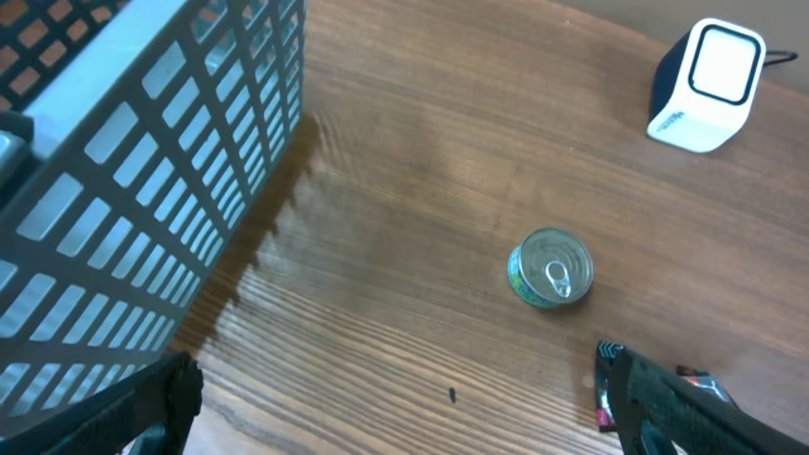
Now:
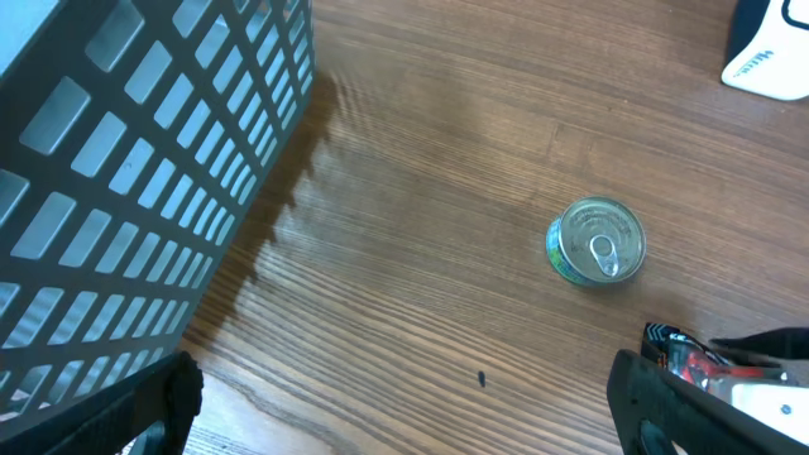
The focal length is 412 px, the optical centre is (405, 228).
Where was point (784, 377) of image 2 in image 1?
[713, 384]
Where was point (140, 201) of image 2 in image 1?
[157, 213]
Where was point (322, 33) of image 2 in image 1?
[308, 80]
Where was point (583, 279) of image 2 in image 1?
[541, 301]
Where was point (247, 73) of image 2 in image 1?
[251, 108]
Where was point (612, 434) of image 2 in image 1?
[572, 444]
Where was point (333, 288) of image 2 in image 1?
[312, 311]
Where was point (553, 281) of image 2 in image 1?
[514, 303]
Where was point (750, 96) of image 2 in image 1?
[669, 148]
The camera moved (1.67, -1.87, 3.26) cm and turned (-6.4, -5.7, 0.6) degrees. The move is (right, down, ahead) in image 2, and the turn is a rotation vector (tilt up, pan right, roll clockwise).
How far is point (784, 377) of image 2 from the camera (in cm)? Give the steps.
In image 1: (713, 384)
Lens distortion: small
Without the rotation = (713, 384) rotated by (6.4, 5.7, -0.6) degrees = (771, 340)
Shift in y = 340 - 377 = -37 px
Pixels from centre = 340 - 228 = 112 px
Depth = (focal length · move down - pixels from centre · move ahead) / shift = (412 · (-1.87) - 112 · 3.26) / (-37) = (-770.44 - 365.12) / (-37) = -1135.56 / (-37) = 30.7 cm
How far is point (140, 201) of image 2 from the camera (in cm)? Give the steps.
In image 1: (157, 213)
Lens distortion: small
Without the rotation = (157, 213) rotated by (6.4, 5.7, -0.6) degrees = (207, 171)
Shift in x = 207 - 140 = 67 px
Pixels from centre = 207 - 405 = -198 px
Depth = (focal length · move right - pixels from centre · move ahead) / shift = (412 · 1.67 - (-198) · 3.26) / 67 = (688.04 - (-645.48)) / 67 = 1333.52 / 67 = 19.9 cm
